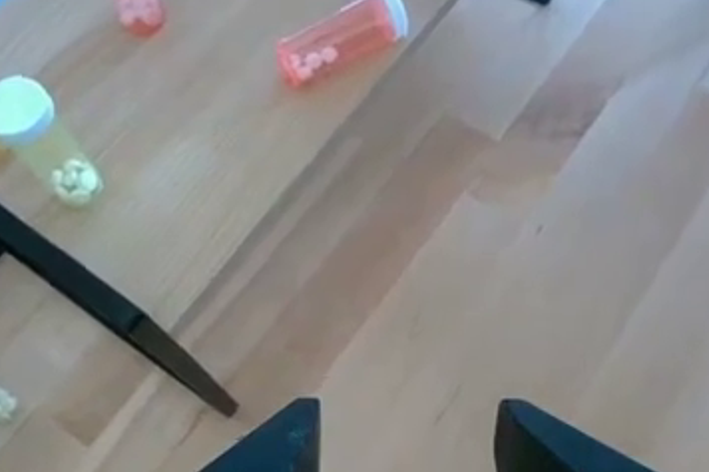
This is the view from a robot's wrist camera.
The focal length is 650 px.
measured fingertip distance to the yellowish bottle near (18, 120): 21.4 cm
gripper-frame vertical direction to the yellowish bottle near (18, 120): up
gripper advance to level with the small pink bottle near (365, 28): 24.6 cm
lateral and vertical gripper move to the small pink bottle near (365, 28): 0.2 cm left; 8.5 cm up
